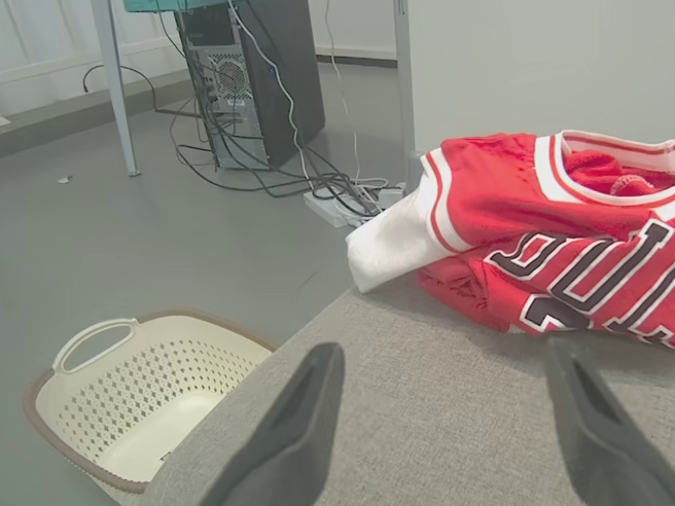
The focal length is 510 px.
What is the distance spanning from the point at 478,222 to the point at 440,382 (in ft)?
0.293

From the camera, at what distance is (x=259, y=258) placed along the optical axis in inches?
57.76

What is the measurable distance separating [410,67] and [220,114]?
1.051 metres

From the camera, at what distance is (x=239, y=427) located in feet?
0.936

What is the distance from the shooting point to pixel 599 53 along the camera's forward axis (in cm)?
68.5

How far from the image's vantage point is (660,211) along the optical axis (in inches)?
9.59

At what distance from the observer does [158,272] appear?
1506mm

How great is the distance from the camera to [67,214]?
6.352 ft

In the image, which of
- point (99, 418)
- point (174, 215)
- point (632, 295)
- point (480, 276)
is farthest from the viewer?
point (174, 215)

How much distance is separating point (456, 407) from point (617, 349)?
0.317ft

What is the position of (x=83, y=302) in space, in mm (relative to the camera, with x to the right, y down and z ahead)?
(-636, 132, 1444)

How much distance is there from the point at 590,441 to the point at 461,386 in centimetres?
19.9

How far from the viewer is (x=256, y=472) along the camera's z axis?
0.249 ft

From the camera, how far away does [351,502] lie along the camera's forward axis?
8.67 inches

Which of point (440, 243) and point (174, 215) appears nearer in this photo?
point (440, 243)

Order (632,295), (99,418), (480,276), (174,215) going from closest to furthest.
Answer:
(632,295), (480,276), (99,418), (174,215)

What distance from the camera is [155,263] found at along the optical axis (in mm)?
1549

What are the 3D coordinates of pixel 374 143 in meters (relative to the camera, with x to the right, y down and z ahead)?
(0.138, -0.407, 1.937)

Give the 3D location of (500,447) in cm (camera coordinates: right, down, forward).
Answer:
(7.5, 9.2, 22.2)

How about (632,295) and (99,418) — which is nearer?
(632,295)

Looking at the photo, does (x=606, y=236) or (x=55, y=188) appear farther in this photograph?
(x=55, y=188)

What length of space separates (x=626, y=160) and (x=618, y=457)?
1.128 ft

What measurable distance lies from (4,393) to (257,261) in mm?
611
